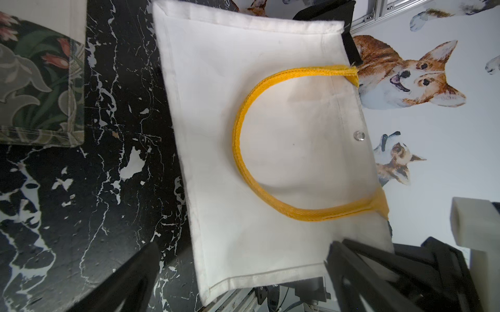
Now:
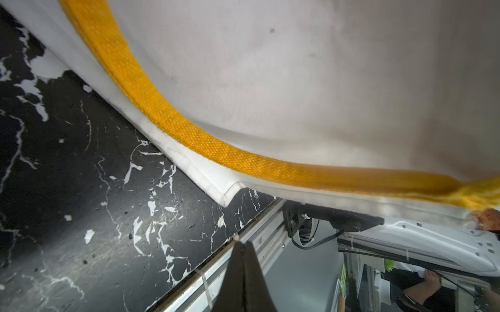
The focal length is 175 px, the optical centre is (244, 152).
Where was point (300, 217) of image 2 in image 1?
[269, 286]
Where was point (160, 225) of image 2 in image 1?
[164, 282]
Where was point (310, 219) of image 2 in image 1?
[277, 287]
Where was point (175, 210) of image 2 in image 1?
[175, 269]
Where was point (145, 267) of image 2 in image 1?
out of view
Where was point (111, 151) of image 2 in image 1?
[146, 223]
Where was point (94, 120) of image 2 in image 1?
[142, 202]
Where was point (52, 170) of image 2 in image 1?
[114, 236]
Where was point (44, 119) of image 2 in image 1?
[118, 203]
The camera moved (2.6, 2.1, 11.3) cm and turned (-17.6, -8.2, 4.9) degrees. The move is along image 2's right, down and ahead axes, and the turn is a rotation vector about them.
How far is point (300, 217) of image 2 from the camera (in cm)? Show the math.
Match in image 1: (269, 286)
Lens distortion: small, but non-square pixels can throw off triangulation
Depth by eye: about 41.2 cm
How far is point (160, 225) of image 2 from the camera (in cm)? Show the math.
Match in image 1: (164, 282)
Lens distortion: small, but non-square pixels can throw off triangulation
Depth by eye: about 18.0 cm
